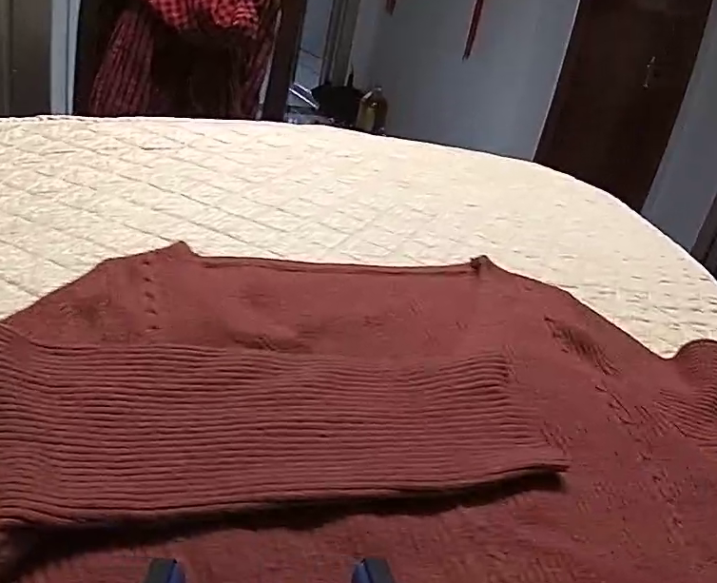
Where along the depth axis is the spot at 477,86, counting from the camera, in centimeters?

257.5

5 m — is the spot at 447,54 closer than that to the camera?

Yes

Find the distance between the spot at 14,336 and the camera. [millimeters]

220

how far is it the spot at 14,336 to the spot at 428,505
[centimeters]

18.5

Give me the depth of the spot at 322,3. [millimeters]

3534

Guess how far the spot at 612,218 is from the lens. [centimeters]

60.9

